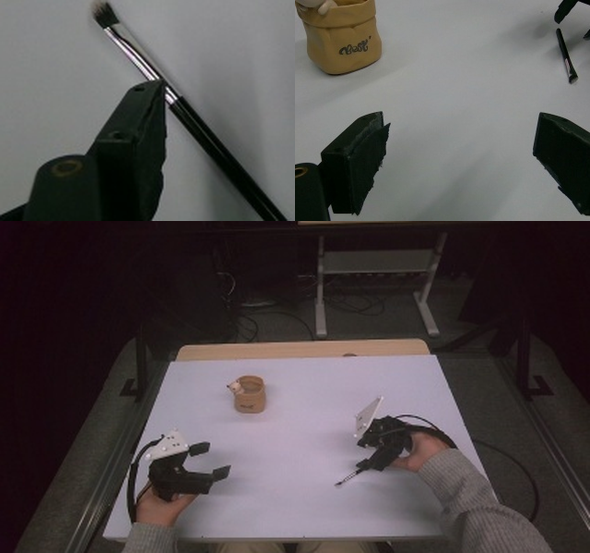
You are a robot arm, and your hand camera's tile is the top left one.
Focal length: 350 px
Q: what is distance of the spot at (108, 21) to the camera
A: The spot at (108, 21) sits about 0.148 metres away.
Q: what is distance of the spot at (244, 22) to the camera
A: The spot at (244, 22) sits about 0.139 metres away.
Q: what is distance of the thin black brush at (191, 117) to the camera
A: The thin black brush at (191, 117) sits about 0.141 metres away.
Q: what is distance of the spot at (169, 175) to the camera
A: The spot at (169, 175) sits about 0.143 metres away.
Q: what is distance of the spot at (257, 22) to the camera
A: The spot at (257, 22) sits about 0.138 metres away.
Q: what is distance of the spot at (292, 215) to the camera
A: The spot at (292, 215) sits about 0.135 metres away.
